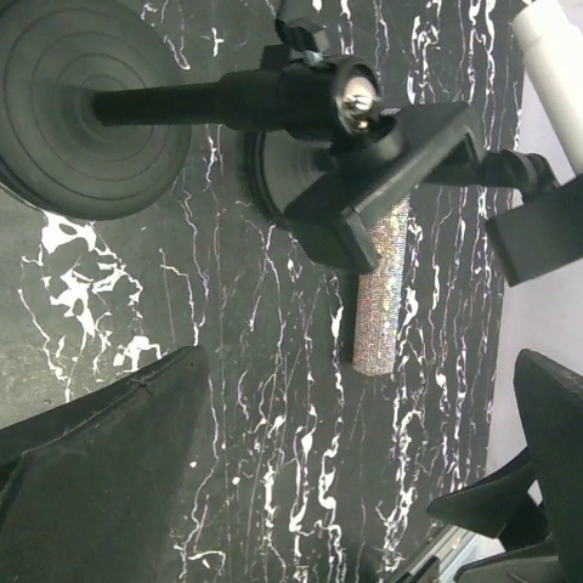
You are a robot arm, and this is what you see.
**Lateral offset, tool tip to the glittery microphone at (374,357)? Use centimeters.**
right by 0.8 cm

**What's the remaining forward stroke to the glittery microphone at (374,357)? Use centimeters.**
18.1 cm

